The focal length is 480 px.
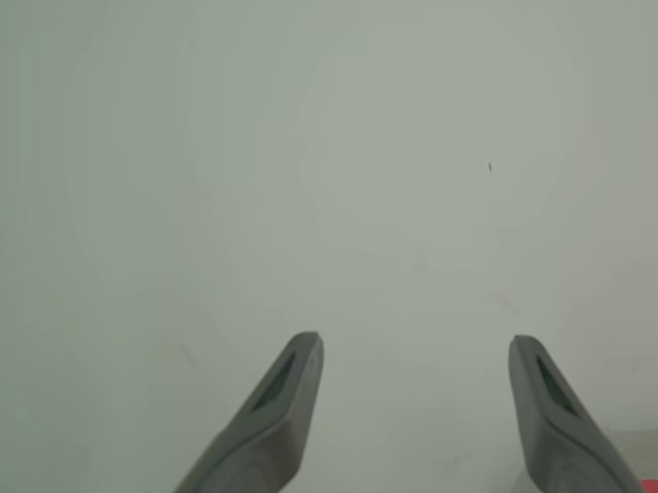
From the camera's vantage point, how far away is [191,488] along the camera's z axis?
70 mm

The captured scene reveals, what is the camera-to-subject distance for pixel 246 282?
62.8 cm

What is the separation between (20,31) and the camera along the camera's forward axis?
646mm

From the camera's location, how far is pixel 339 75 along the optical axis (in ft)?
1.818

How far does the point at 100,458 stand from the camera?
745 millimetres

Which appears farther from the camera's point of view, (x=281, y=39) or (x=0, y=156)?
(x=0, y=156)

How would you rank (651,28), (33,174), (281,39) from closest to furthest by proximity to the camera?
(651,28)
(281,39)
(33,174)

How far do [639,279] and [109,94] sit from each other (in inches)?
25.87

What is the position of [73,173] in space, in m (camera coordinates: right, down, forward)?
(-0.311, -0.085, 0.662)

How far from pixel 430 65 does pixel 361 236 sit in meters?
0.202

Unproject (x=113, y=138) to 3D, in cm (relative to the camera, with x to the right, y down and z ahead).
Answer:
(-25.3, -12.4, 63.9)

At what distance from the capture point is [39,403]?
2.460ft

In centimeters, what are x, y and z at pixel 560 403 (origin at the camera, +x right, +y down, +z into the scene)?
(4.3, 3.0, 8.1)

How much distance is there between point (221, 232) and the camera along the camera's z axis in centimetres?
62.4

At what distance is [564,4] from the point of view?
0.479m

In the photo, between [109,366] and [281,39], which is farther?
[109,366]

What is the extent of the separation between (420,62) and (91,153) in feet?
1.349

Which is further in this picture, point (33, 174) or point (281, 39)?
point (33, 174)

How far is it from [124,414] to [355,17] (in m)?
0.612

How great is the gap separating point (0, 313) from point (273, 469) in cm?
79.3

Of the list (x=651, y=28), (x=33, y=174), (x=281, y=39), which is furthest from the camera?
(x=33, y=174)

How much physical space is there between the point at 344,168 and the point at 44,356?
513mm

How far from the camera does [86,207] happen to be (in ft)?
2.186
